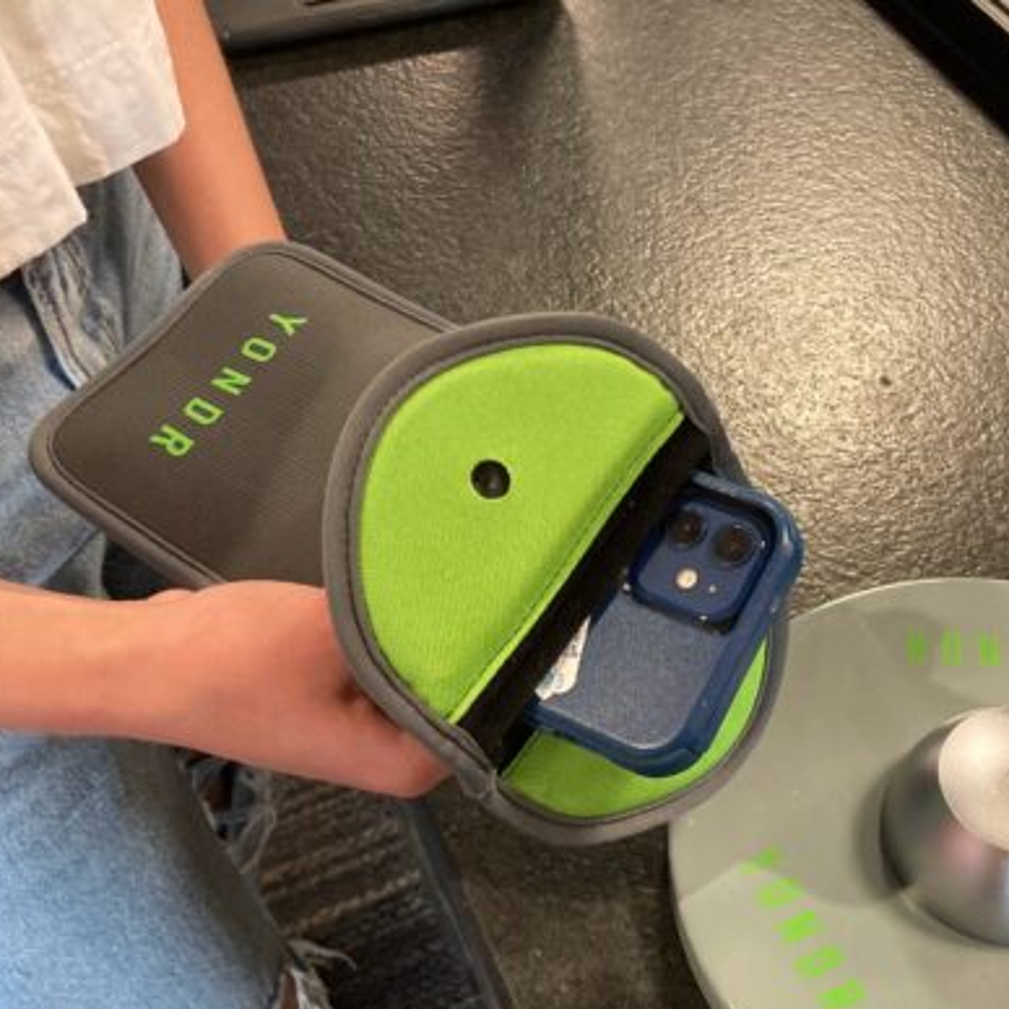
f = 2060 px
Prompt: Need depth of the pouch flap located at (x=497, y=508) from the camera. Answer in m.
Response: 0.501

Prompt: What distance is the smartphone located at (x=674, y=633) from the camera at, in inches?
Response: 20.2

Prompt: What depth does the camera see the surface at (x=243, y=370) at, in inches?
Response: 24.0

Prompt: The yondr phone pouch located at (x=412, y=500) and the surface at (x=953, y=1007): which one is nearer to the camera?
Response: yondr phone pouch located at (x=412, y=500)

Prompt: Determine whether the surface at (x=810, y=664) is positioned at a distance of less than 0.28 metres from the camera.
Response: no

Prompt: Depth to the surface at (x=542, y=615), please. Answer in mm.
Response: 499

